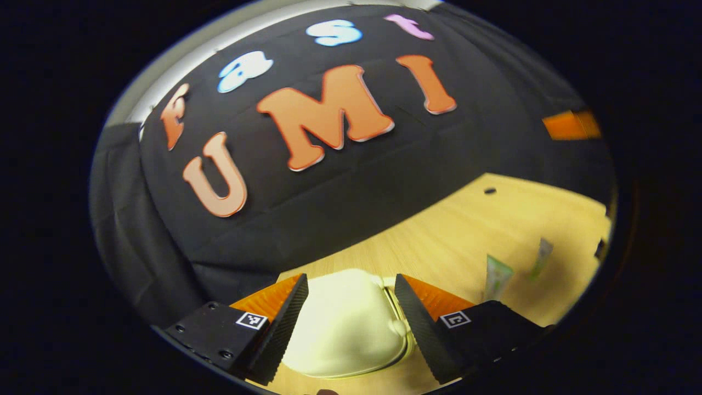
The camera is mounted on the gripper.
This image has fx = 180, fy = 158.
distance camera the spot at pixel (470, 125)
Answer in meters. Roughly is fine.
0.51 m
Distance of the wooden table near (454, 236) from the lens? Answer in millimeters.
480 mm
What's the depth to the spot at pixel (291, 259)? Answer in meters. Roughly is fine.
0.72 m
